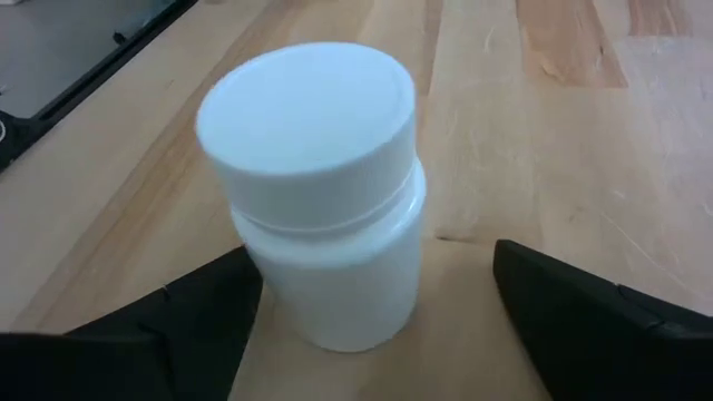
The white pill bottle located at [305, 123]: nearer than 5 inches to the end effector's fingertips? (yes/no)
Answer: Yes
